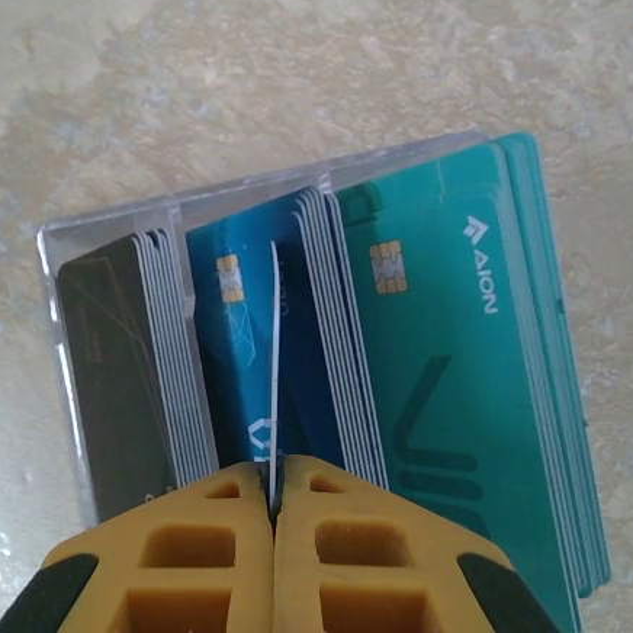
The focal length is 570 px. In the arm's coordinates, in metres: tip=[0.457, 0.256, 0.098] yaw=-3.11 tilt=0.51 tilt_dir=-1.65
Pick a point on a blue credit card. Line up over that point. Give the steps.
Blue credit card: pixel (230, 248)
Where the gripper would land: (269, 438)
Gap right in the image ≈ -0.010 m
Gap up in the image ≈ 0.042 m
Image right, in the arm's axes = (cos(yaw), sin(yaw)) = (cos(-3.11), sin(-3.11)) = (-1.000, -0.032)
Image up, in the arm's axes = (-sin(yaw), cos(yaw)) = (0.032, -1.000)
Move = gap right × image right + gap up × image up = -0.010 × (-1.000, -0.032) + 0.042 × (0.032, -1.000) = (0.011, -0.042) m
New position = tip + move = (0.457, 0.256) + (0.011, -0.042) = (0.468, 0.214) m
Length of the move = √(0.011² + (-0.042)²) = 0.043 m
Lined up before the move (within 0.02 m)? 0.043 ≥ 0.02, so no
